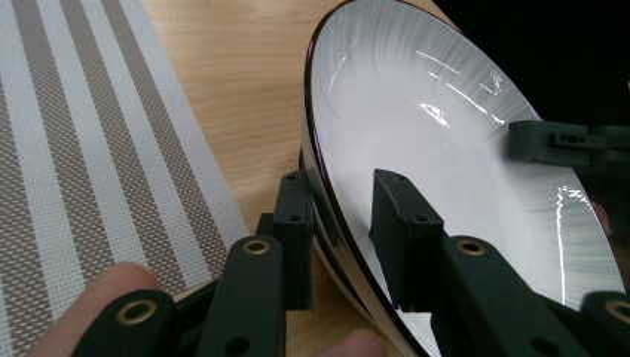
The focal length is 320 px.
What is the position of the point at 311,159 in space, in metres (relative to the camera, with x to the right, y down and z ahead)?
(-0.001, -0.005, 0.092)

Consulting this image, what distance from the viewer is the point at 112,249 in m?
0.136

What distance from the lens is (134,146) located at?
0.543 feet

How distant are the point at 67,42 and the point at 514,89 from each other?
26.6cm

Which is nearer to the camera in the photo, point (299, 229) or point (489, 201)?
point (299, 229)

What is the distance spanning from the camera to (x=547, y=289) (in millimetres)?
163

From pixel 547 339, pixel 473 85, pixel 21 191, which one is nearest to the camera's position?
pixel 547 339

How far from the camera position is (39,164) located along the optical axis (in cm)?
14.1

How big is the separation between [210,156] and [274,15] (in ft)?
0.594

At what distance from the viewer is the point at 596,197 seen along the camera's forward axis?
7.94 inches

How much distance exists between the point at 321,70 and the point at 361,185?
55 millimetres

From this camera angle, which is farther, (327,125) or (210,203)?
(210,203)

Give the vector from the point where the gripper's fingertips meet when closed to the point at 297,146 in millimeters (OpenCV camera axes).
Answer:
(-21, -29, 104)

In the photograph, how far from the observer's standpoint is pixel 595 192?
0.662ft

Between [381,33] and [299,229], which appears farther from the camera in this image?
[381,33]

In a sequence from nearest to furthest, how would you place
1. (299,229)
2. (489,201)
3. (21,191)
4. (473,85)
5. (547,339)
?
(547,339)
(299,229)
(21,191)
(489,201)
(473,85)

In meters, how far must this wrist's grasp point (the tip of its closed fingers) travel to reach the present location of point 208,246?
0.077

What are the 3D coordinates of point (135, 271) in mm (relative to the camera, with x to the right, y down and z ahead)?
(-41, 21, 72)

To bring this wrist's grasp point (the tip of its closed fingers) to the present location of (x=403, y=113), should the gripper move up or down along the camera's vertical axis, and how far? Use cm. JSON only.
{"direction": "up", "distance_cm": 4.5}

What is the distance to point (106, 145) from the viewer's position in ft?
0.523

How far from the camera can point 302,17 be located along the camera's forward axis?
1.048ft

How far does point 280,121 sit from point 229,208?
8.0 cm

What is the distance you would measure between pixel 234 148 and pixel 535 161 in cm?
17.7

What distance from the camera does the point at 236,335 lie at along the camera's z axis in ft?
0.157

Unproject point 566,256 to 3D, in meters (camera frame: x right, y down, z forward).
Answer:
(0.134, 0.041, 0.170)

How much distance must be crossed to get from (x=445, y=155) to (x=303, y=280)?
0.463ft

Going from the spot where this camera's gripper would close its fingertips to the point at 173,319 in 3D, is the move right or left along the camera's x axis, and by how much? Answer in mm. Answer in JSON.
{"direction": "left", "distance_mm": 35}
